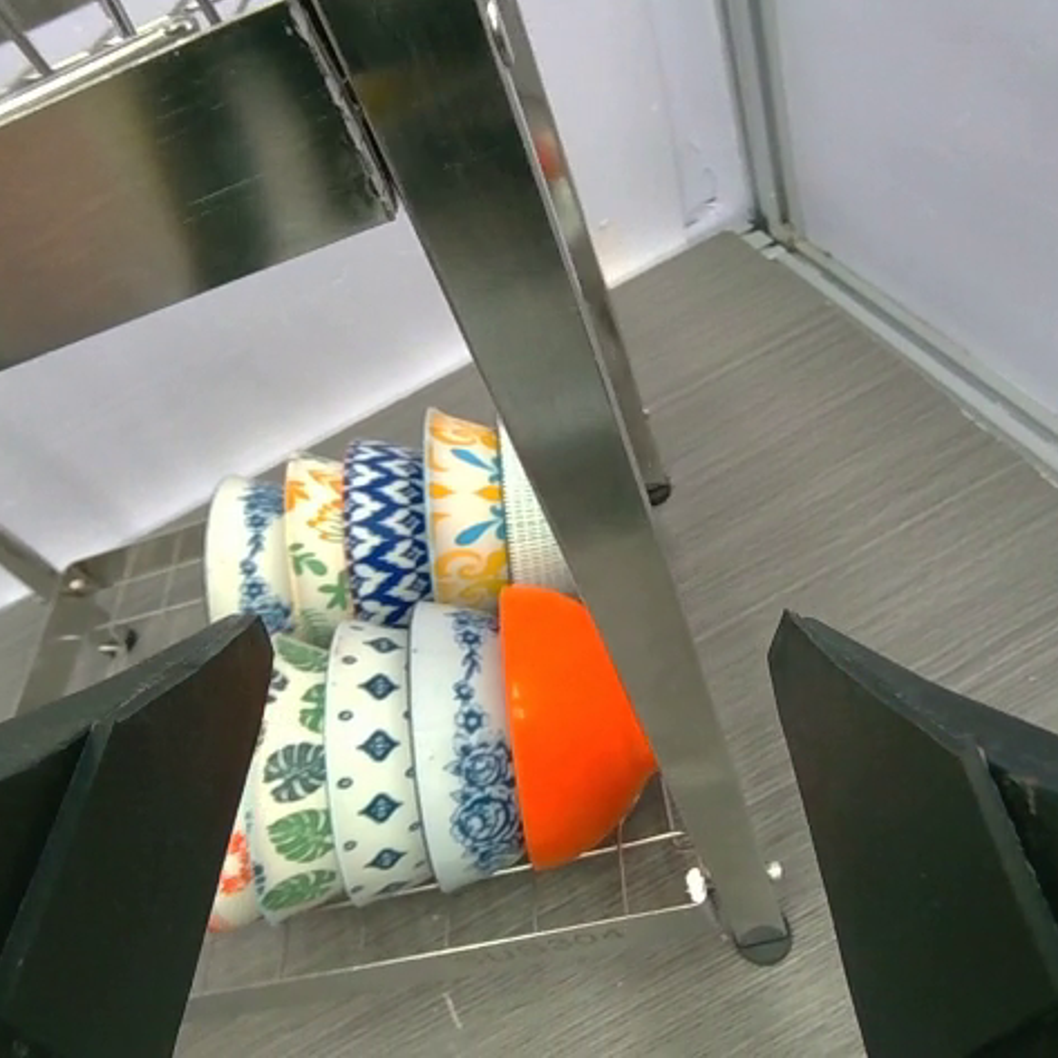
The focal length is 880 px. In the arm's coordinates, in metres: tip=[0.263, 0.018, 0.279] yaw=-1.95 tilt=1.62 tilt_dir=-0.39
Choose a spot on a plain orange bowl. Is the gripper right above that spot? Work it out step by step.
Plain orange bowl: at (582, 761)
Spot straight below the gripper: (763, 1027)
Offset right in the image ≈ -0.035 m
Offset up in the image ≈ 0.064 m
Image right, in the arm's axes = (cos(yaw), sin(yaw)) = (cos(-1.95), sin(-1.95)) = (-0.370, -0.929)
Image up, in the arm's axes = (-sin(yaw), cos(yaw)) = (0.929, -0.370)
Move = offset right · image right + offset up · image up = -0.035 · (-0.370, -0.929) + 0.064 · (0.929, -0.370) = (0.072, 0.009) m
Target = tip + move = (0.263, 0.018) + (0.072, 0.009) = (0.335, 0.027) m
Length of the move = √(0.072² + 0.009²) = 0.073 m
Lined up (within 0.02 m)? 0.073 ≥ 0.02, so no
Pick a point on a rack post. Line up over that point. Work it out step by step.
Rack post: at (435, 57)
Spot straight below the gripper: (763, 1027)
Offset right in the image ≈ 0.019 m (as if seen from straight overhead; perspective puts the point's pixel left of the landing spot)
Offset up in the image ≈ 0.028 m
Image right, in the arm's axes = (cos(yaw), sin(yaw)) = (cos(-1.95), sin(-1.95)) = (-0.370, -0.929)
Image up, in the arm's axes = (-sin(yaw), cos(yaw)) = (0.929, -0.370)
Move = offset right · image right + offset up · image up = 0.019 · (-0.370, -0.929) + 0.028 · (0.929, -0.370) = (0.019, -0.028) m
Target = tip + move = (0.263, 0.018) + (0.019, -0.028) = (0.282, -0.010) m
Length of the move = √(0.019² + (-0.028)²) = 0.034 m
Lined up before moving (within 0.02 m)? 0.034 ≥ 0.02, so no
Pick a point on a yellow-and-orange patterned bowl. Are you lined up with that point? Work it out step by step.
Yellow-and-orange patterned bowl: at (468, 571)
Spot straight below the gripper: (763, 1027)
Offset right in the image ≈ -0.084 m
Offset up in the image ≈ 0.166 m
Image right, in the arm's axes = (cos(yaw), sin(yaw)) = (cos(-1.95), sin(-1.95)) = (-0.370, -0.929)
Image up, in the arm's axes = (-sin(yaw), cos(yaw)) = (0.929, -0.370)
Move = offset right · image right + offset up · image up = -0.084 · (-0.370, -0.929) + 0.166 · (0.929, -0.370) = (0.185, 0.017) m
Target = tip + move = (0.263, 0.018) + (0.185, 0.017) = (0.448, 0.035) m
Length of the move = √(0.185² + 0.017²) = 0.186 m
Lined up (within 0.02 m)? 0.186 ≥ 0.02, so no
